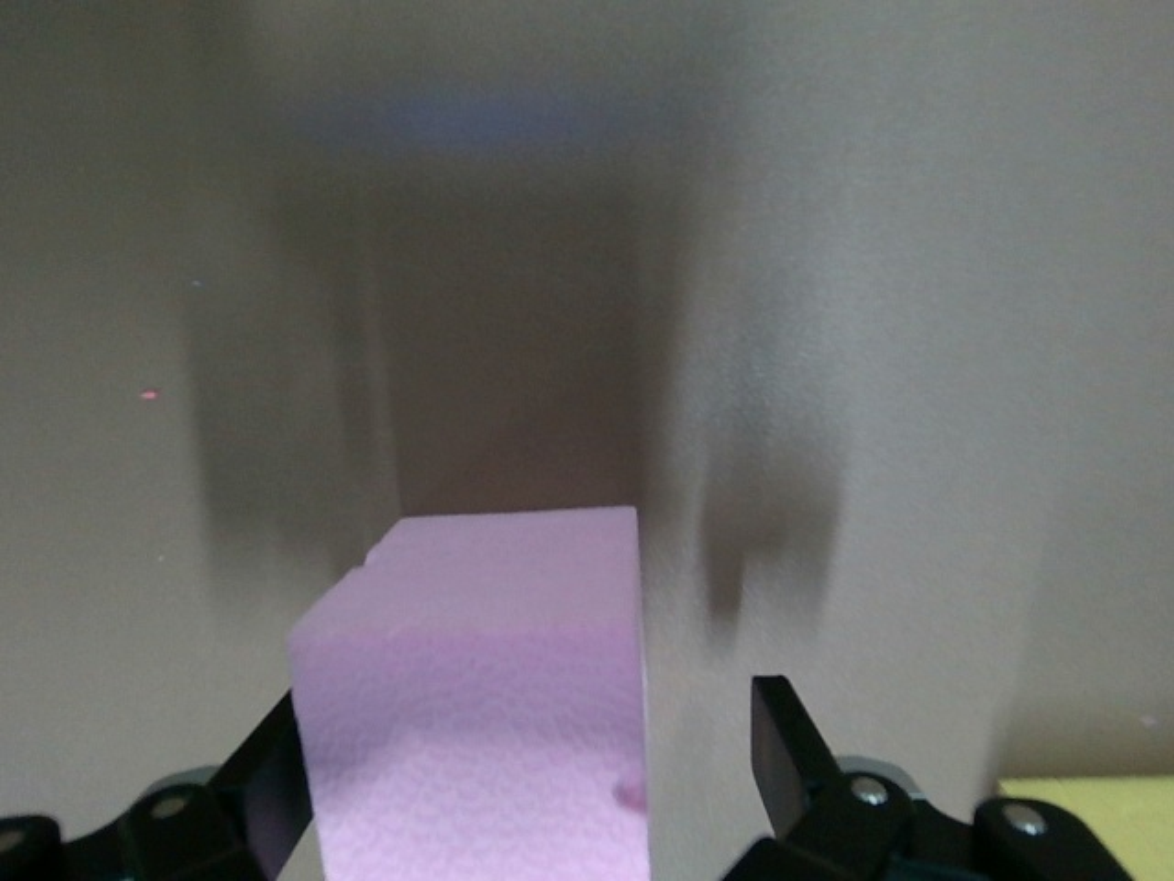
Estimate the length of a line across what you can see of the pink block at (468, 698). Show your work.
Real span ~ 5.5 cm
Edges: (296, 705), (640, 693)
Span in pixels = sqrt((640 - 296)**2 + (705 - 693)**2) = 344 px
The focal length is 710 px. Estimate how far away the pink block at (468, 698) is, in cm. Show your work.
Distance from the camera = focal length * real span / span in pixels = 710 * 5.5 / 344 = 11.4 cm
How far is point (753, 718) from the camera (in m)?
0.15
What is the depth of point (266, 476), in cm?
16.6
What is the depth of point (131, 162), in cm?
15.1
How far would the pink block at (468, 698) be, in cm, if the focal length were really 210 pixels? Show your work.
Distance from the camera = focal length * real span / span in pixels = 210 * 5.5 / 344 = 3.4 cm
